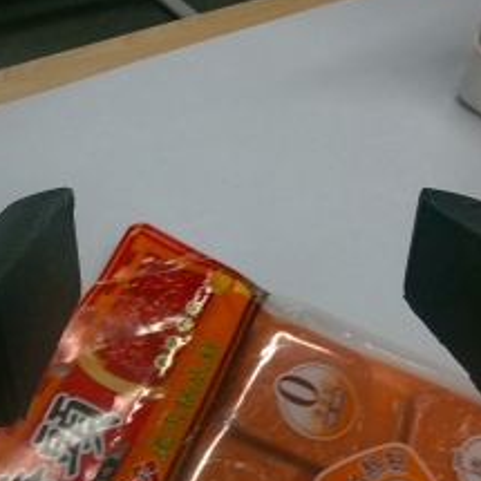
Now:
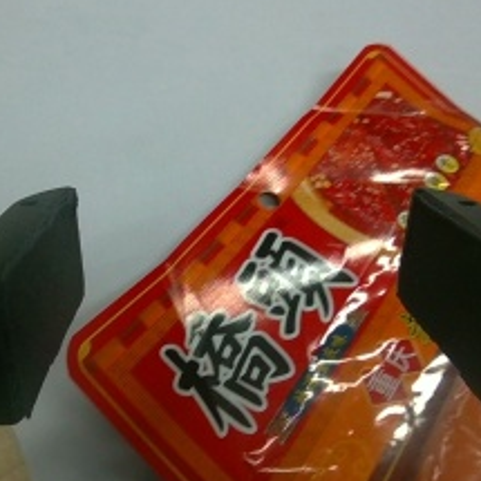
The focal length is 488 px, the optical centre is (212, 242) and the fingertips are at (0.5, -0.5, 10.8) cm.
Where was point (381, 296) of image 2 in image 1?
[138, 429]
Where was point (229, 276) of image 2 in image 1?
[27, 440]
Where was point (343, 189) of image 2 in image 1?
[116, 347]
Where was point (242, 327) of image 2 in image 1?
[36, 479]
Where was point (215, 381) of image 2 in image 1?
out of view
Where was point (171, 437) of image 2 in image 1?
out of view
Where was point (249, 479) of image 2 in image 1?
out of view
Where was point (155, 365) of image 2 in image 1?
out of view
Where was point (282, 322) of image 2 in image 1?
[66, 468]
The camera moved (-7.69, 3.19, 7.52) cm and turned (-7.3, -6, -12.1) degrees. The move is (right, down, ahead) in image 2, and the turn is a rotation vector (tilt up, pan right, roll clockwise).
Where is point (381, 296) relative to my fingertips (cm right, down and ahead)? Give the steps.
In image 1: (138, 429)
Lens distortion: small
With the camera's turn undone = (138, 429) rotated by (7.3, 6, 12.1) degrees = (162, 346)
Parallax in x = 162 − 381 = -219 px
Pixels from centre = 162 − 212 = -50 px
Depth = (focal length × move right − pixels from centre × move ahead) / parallax = (488 × (-7.69) − (-50) × 7.52) / (-219) = (-3752.72 − (-376)) / (-219) = -3376.72 / (-219) = 15.4 cm
Right of the camera = (x − centre x) × depth / focal length = (381 − 212) × 15.4 / 488 = 5.3 cm
Down from the camera = (y − centre y) × depth / focal length = (296 − 242) × 15.4 / 488 = 1.7 cm
Offset = (right, down, depth) − fingertips = (5.3, 1.7, 15.4) − (0.5, -0.5, 10.8) = (4.8, 2.2, 4.6) cm
If I closed now, would that point be between the fingertips? no
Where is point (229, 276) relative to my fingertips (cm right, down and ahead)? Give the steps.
In image 1: (27, 440)
Lens distortion: small
With the camera's turn undone = (27, 440) rotated by (7.3, 6, 12.1) degrees = (61, 331)
Parallax in x = 61 − 229 = -168 px
Pixels from centre = 61 − 212 = -151 px
Depth = (focal length × move right − pixels from centre × move ahead) / parallax = (488 × (-7.69) − (-151) × 7.52) / (-168) = (-3752.72 − (-1135.52)) / (-168) = -2617.2 / (-168) = 15.6 cm
Right of the camera = (x − centre x) × depth / focal length = (229 − 212) × 15.6 / 488 = 0.5 cm
Down from the camera = (y − centre y) × depth / focal length = (276 − 242) × 15.6 / 488 = 1.1 cm
Offset = (right, down, depth) − fingertips = (0.5, 1.1, 15.6) − (0.5, -0.5, 10.8) = (0.0, 1.6, 4.8) cm
If I closed now, would that point be between the fingertips? no
